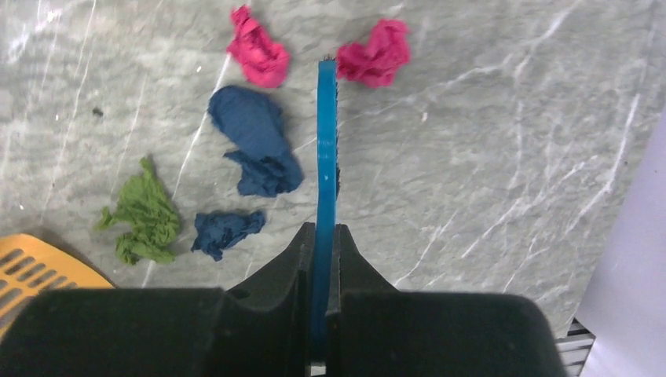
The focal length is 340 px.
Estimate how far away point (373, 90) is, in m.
0.26
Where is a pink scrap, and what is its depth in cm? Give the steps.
Position in the image: (260, 54)
Opposite edges: (239, 63), (269, 36)
Span in pixels = sqrt((269 - 239)^2 + (63 - 36)^2) = 40 px
Physical span ≈ 2.7 cm
Depth = focal length * physical span / span in pixels = 340 * 2.7 / 40 = 23.0 cm
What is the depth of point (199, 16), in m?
0.22
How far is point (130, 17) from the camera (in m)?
0.21
